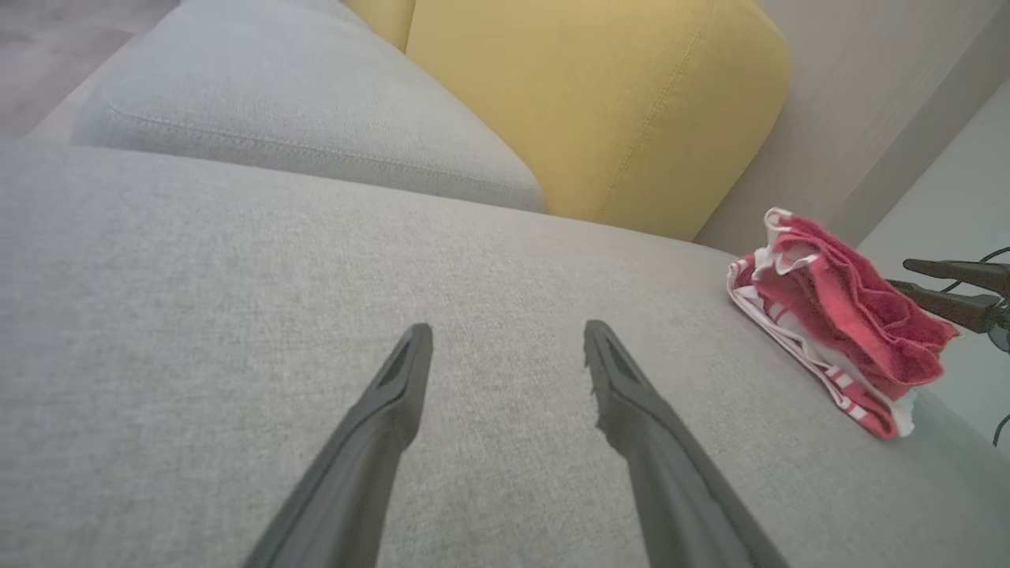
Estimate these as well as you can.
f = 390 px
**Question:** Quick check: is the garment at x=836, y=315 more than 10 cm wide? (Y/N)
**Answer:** N

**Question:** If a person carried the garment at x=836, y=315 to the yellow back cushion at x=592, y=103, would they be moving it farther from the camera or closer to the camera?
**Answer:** farther

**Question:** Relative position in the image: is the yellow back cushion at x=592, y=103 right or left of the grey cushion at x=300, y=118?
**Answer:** right

